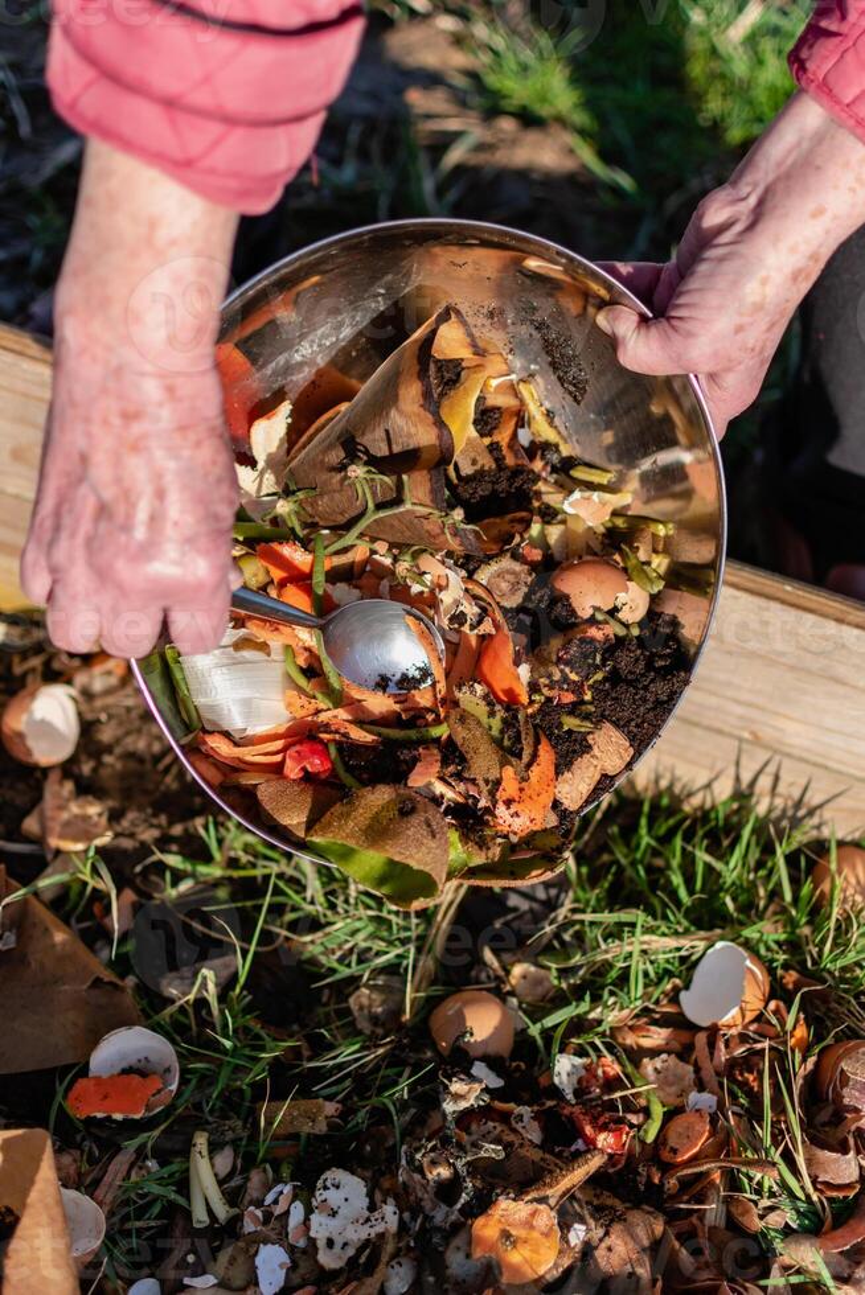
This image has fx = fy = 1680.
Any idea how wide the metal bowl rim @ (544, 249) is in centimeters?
29.6cm
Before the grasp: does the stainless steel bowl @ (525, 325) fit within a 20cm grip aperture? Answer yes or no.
no
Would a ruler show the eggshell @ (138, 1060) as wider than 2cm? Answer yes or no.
yes
